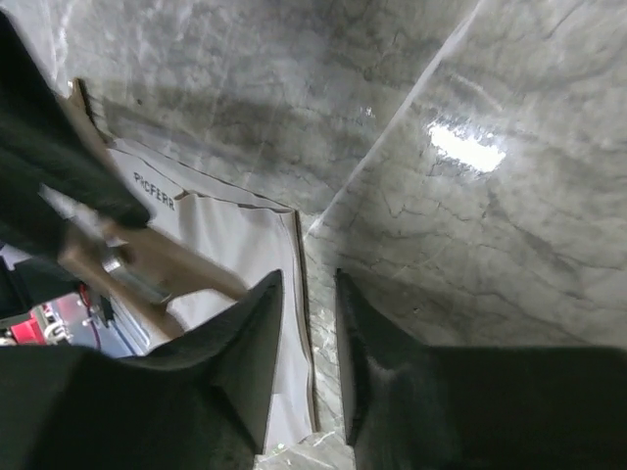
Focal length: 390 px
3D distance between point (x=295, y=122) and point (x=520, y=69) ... 3.1 inches
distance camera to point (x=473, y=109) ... 3.8 inches
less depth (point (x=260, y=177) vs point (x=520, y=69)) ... point (x=520, y=69)
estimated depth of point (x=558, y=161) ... 3.4 inches
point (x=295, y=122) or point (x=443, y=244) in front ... point (x=443, y=244)
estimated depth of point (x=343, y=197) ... 5.4 inches
